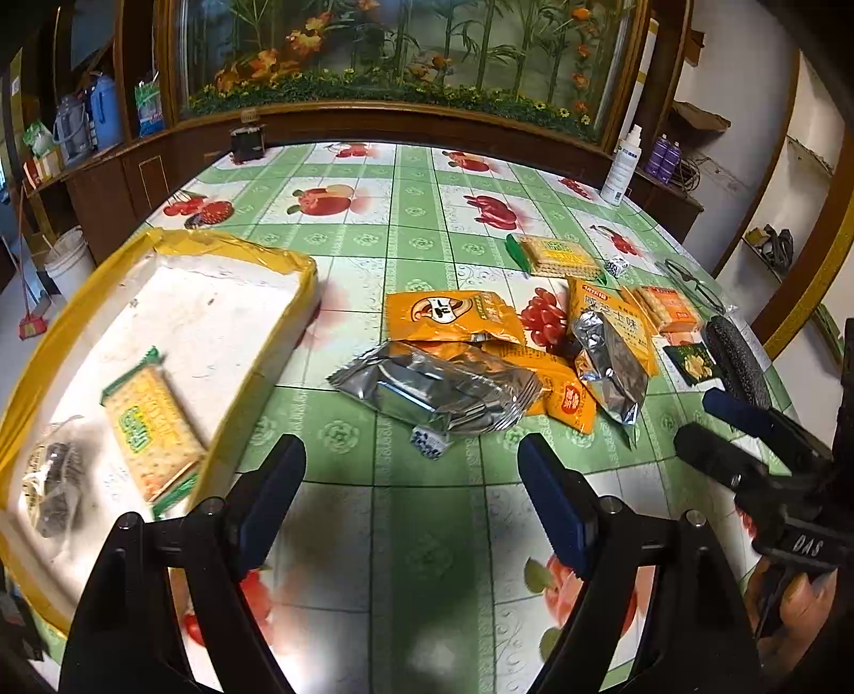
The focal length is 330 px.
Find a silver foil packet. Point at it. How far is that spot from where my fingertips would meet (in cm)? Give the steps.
Where the fingertips would meet: pixel (410, 436), depth ≈ 13.1 cm
Silver foil packet: pixel (469, 394), depth ≈ 16.7 cm
Ahead = object depth - fingertip depth = 16.7 - 13.1 = 3.6 cm
Right of the fingertips ≈ 3.1 cm
Down from the fingertips ≈ -1.2 cm
Total distance = √(ahead² + right² + down²) = √(3.6² + 3.1² + (-1.2)²) = 4.9 cm
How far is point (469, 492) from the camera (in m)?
0.164
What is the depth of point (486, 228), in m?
0.345
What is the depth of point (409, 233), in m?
0.314
